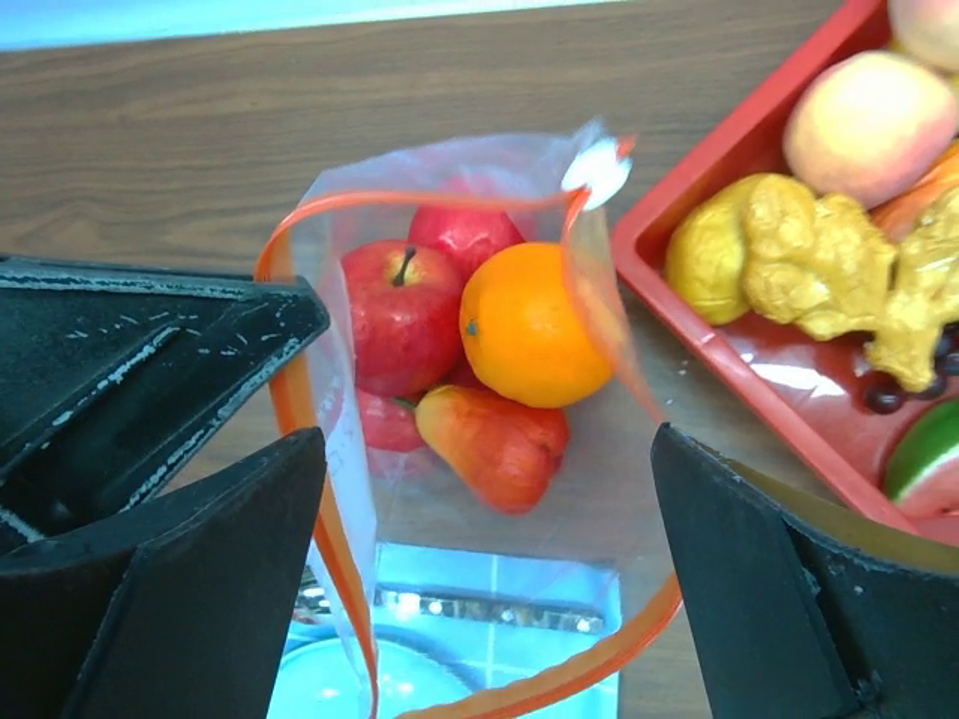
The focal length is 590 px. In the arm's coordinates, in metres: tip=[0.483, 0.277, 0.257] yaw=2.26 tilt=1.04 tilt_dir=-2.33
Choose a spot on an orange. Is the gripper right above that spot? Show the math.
Orange: pixel (531, 351)
Spot straight below the gripper: (543, 448)
Offset right in the picture: about -0.002 m
Offset up in the picture: about 0.039 m
Picture right, in the arm's axes = (cos(yaw), sin(yaw)) = (cos(2.26), sin(2.26)) = (-0.636, 0.772)
Picture up, in the arm's axes = (-sin(yaw), cos(yaw)) = (-0.772, -0.636)
Move = offset right * picture right + offset up * picture up = -0.002 * (-0.636, 0.772) + 0.039 * (-0.772, -0.636) = (-0.029, -0.026) m
Target = tip + move = (0.483, 0.277) + (-0.029, -0.026) = (0.454, 0.251) m
Distance to move = sqrt((-0.029)^2 + (-0.026)^2) = 0.039 m
Lined up (within 0.02 m)? 0.039 >= 0.02, so no
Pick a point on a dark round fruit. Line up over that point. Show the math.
Dark round fruit: pixel (884, 396)
Spot straight below the gripper: (543, 448)
Offset right in the picture: about 0.179 m
Offset up in the picture: about 0.029 m
Picture right, in the arm's axes = (cos(yaw), sin(yaw)) = (cos(2.26), sin(2.26)) = (-0.636, 0.772)
Picture up, in the arm's axes = (-sin(yaw), cos(yaw)) = (-0.772, -0.636)
Move = offset right * picture right + offset up * picture up = 0.179 * (-0.636, 0.772) + 0.029 * (-0.772, -0.636) = (-0.136, 0.120) m
Target = tip + move = (0.483, 0.277) + (-0.136, 0.120) = (0.347, 0.397) m
Distance to move = sqrt((-0.136)^2 + 0.120^2) = 0.181 m
Already lined up (within 0.02 m)? 0.181 >= 0.02, so no
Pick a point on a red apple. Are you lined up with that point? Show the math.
Red apple: pixel (405, 288)
Spot straight below the gripper: (543, 448)
Offset right in the picture: about -0.068 m
Offset up in the picture: about 0.078 m
Picture right, in the arm's axes = (cos(yaw), sin(yaw)) = (cos(2.26), sin(2.26)) = (-0.636, 0.772)
Picture up, in the arm's axes = (-sin(yaw), cos(yaw)) = (-0.772, -0.636)
Move = offset right * picture right + offset up * picture up = -0.068 * (-0.636, 0.772) + 0.078 * (-0.772, -0.636) = (-0.017, -0.102) m
Target = tip + move = (0.483, 0.277) + (-0.017, -0.102) = (0.466, 0.175) m
Distance to move = sqrt((-0.017)^2 + (-0.102)^2) = 0.103 m
Lined up (within 0.02 m)? 0.103 >= 0.02, so no
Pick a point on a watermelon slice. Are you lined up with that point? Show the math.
Watermelon slice: pixel (920, 480)
Spot straight below the gripper: (543, 448)
Offset right in the picture: about 0.191 m
Offset up in the picture: about -0.016 m
Picture right, in the arm's axes = (cos(yaw), sin(yaw)) = (cos(2.26), sin(2.26)) = (-0.636, 0.772)
Picture up, in the arm's axes = (-sin(yaw), cos(yaw)) = (-0.772, -0.636)
Move = offset right * picture right + offset up * picture up = 0.191 * (-0.636, 0.772) + (-0.016) * (-0.772, -0.636) = (-0.109, 0.158) m
Target = tip + move = (0.483, 0.277) + (-0.109, 0.158) = (0.374, 0.435) m
Distance to move = sqrt((-0.109)^2 + 0.158^2) = 0.192 m
Lined up (within 0.02 m)? 0.192 >= 0.02, so no
